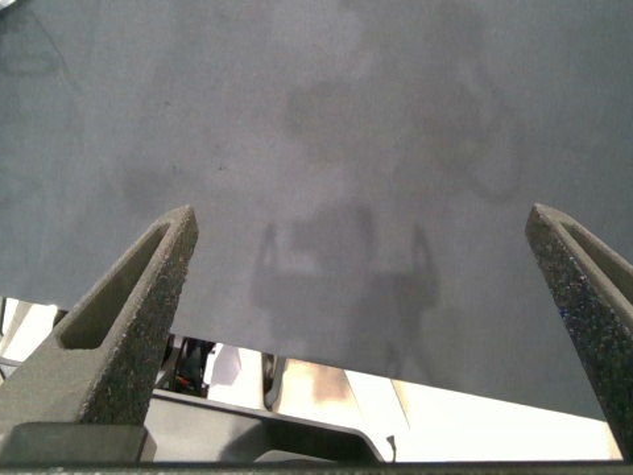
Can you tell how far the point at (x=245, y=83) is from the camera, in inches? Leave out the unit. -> 11.8
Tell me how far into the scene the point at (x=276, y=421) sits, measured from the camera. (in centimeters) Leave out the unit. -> 35.4
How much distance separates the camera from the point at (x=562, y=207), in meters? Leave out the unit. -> 0.301
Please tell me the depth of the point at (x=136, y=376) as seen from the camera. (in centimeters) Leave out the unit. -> 8.6
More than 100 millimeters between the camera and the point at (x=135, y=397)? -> No
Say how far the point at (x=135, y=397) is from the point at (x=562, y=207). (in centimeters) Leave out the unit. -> 30.6
